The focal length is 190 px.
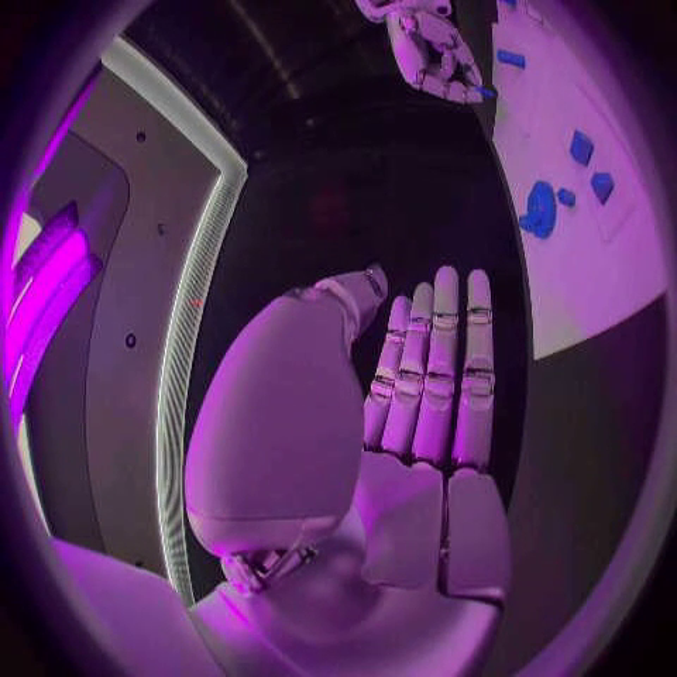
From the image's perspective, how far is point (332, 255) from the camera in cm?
87.6

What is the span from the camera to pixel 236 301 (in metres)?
1.11

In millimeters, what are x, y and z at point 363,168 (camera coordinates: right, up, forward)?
(122, 753, 901)

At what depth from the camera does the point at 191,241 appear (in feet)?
3.92

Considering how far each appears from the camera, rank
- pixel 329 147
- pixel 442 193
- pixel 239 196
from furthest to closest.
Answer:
1. pixel 239 196
2. pixel 329 147
3. pixel 442 193

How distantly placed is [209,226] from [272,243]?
0.77m

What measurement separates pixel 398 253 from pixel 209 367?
1289mm

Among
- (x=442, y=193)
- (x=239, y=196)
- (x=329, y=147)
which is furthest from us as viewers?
(x=239, y=196)

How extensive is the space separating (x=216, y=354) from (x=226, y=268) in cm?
51.2

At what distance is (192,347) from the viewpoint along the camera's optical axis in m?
1.24

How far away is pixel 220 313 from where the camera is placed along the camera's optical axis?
3.842 feet

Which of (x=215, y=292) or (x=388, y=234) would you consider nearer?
(x=388, y=234)

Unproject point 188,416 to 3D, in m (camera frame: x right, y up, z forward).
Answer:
(-1.211, -0.495, 1.193)

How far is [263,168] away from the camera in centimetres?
133.3

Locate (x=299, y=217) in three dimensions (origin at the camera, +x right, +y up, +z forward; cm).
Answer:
(-23.8, 55.8, 101.2)

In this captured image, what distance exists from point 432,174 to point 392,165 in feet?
0.71

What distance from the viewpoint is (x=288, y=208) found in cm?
106.9

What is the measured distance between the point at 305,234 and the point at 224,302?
0.68 metres

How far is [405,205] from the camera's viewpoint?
768 mm

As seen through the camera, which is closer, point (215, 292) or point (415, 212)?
point (415, 212)

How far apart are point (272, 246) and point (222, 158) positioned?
110.1cm

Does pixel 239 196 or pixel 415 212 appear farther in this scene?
pixel 239 196

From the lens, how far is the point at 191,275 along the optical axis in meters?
1.21
